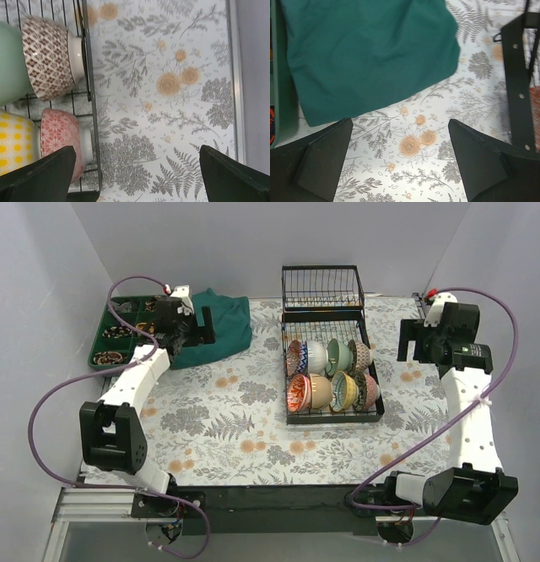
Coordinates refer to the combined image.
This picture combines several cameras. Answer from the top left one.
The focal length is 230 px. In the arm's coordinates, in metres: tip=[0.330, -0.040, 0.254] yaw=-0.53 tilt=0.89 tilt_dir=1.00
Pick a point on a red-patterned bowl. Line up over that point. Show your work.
Red-patterned bowl: pixel (61, 136)
Where the gripper would land: (130, 135)
Offset right in the image ≈ -0.085 m
Offset up in the image ≈ 0.003 m
Image right, in the arm's axes = (cos(yaw), sin(yaw)) = (cos(-0.53), sin(-0.53)) = (0.863, -0.506)
Image up, in the arm's axes = (-sin(yaw), cos(yaw)) = (0.506, 0.863)
Move = offset right · image right + offset up · image up = -0.085 · (0.863, -0.506) + 0.003 · (0.506, 0.863) = (-0.072, 0.046) m
Target = tip + move = (0.330, -0.040) + (-0.072, 0.046) = (0.258, 0.006) m
Distance to move = √((-0.072)² + 0.046²) = 0.085 m
Lined up to begin with (within 0.02 m)? 0.085 ≥ 0.02, so no
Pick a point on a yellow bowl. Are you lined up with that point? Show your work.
Yellow bowl: pixel (10, 142)
Where the gripper would land: (130, 135)
Offset right in the image ≈ -0.146 m
Offset up in the image ≈ -0.004 m
Image right, in the arm's axes = (cos(yaw), sin(yaw)) = (cos(-0.53), sin(-0.53)) = (0.863, -0.506)
Image up, in the arm's axes = (-sin(yaw), cos(yaw)) = (0.506, 0.863)
Move = offset right · image right + offset up · image up = -0.146 · (0.863, -0.506) + (-0.004) · (0.506, 0.863) = (-0.128, 0.070) m
Target = tip + move = (0.330, -0.040) + (-0.128, 0.070) = (0.202, 0.030) m
Distance to move = √((-0.128)² + 0.070²) = 0.146 m
Lined up (within 0.02 m)? 0.146 ≥ 0.02, so no
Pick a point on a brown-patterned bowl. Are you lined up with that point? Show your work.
Brown-patterned bowl: pixel (47, 56)
Where the gripper would land: (130, 135)
Offset right in the image ≈ -0.101 m
Offset up in the image ≈ 0.097 m
Image right, in the arm's axes = (cos(yaw), sin(yaw)) = (cos(-0.53), sin(-0.53)) = (0.863, -0.506)
Image up, in the arm's axes = (-sin(yaw), cos(yaw)) = (0.506, 0.863)
Move = offset right · image right + offset up · image up = -0.101 · (0.863, -0.506) + 0.097 · (0.506, 0.863) = (-0.038, 0.135) m
Target = tip + move = (0.330, -0.040) + (-0.038, 0.135) = (0.292, 0.095) m
Distance to move = √((-0.038)² + 0.135²) = 0.140 m
Lined up (within 0.02 m)? 0.140 ≥ 0.02, so no
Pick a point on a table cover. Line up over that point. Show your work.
Table cover: pixel (173, 85)
Where the gripper would land: (130, 135)
Offset right in the image ≈ 0.072 m
Offset up in the image ≈ 0.086 m
Image right, in the arm's axes = (cos(yaw), sin(yaw)) = (cos(-0.53), sin(-0.53)) = (0.863, -0.506)
Image up, in the arm's axes = (-sin(yaw), cos(yaw)) = (0.506, 0.863)
Move = offset right · image right + offset up · image up = 0.072 · (0.863, -0.506) + 0.086 · (0.506, 0.863) = (0.106, 0.038) m
Target = tip + move = (0.330, -0.040) + (0.106, 0.038) = (0.436, -0.002) m
Distance to move = √(0.106² + 0.038²) = 0.113 m
Lined up to begin with (within 0.02 m)? 0.113 ≥ 0.02, so no
